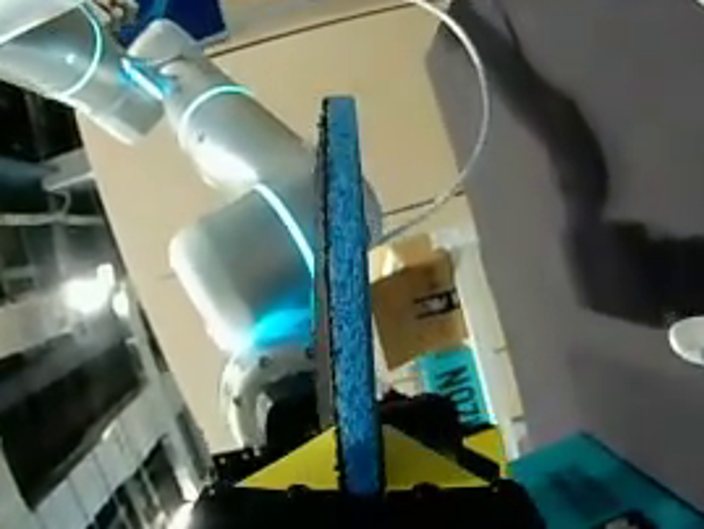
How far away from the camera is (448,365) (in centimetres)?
163.3

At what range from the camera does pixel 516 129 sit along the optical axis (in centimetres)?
66.2

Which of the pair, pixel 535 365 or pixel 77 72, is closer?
pixel 77 72

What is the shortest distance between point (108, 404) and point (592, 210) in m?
7.063

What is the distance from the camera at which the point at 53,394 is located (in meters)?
5.531

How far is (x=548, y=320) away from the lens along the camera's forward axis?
0.741 m

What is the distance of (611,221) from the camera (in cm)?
48.7

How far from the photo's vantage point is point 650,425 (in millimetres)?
499

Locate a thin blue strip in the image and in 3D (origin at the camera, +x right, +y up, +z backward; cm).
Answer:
[349,312], at (0.0, -0.9, -9.9)

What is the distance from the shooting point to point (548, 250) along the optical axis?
0.673m

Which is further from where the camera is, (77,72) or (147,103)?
(147,103)

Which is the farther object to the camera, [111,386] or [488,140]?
[111,386]

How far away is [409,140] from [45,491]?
533.6cm

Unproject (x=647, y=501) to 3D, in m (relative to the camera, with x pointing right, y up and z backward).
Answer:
(0.302, -0.253, -0.479)

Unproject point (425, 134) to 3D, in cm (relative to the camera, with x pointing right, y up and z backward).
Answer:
(29.8, 52.5, -219.5)

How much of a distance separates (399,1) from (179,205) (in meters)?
1.221

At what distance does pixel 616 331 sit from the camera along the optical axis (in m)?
0.539

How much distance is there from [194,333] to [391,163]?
43.47 inches
